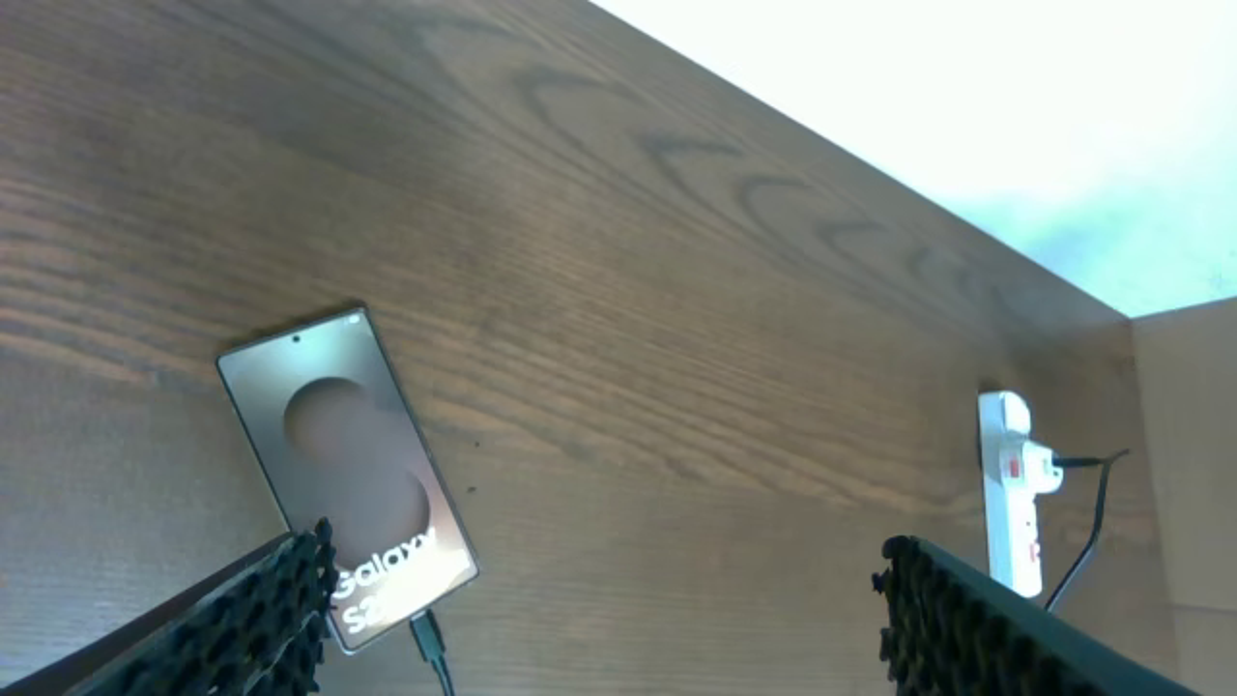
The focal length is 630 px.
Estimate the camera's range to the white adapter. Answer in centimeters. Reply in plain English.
The depth is 61.4 centimetres.

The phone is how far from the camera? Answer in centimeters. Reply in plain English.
32.5 centimetres.

